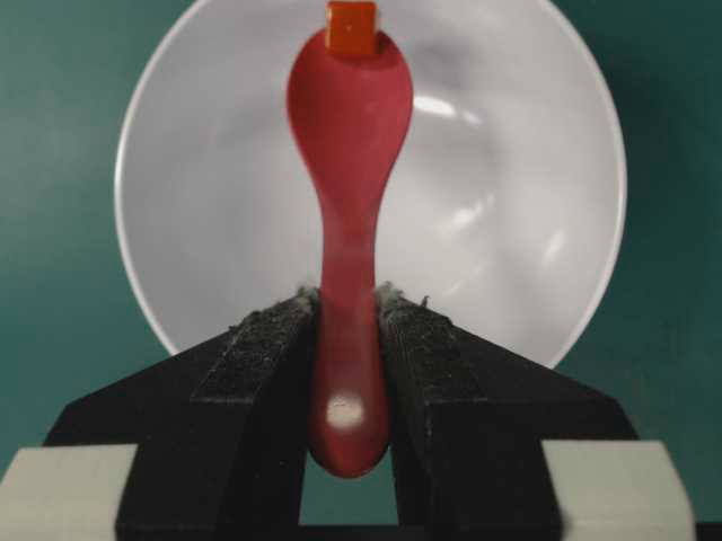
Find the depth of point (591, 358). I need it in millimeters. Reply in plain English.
From where the picture was taken, point (591, 358) is about 282mm away.
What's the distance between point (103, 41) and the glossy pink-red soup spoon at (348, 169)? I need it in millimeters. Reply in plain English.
The distance from point (103, 41) to the glossy pink-red soup spoon at (348, 169) is 179mm.
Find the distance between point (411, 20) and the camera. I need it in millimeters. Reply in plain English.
In camera coordinates, point (411, 20) has a depth of 252mm.
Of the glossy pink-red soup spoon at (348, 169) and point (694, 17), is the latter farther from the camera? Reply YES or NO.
YES.
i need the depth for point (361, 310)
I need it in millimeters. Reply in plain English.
Point (361, 310) has a depth from the camera of 154mm.
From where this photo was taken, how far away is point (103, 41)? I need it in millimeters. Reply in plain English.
The scene depth at point (103, 41) is 300mm.
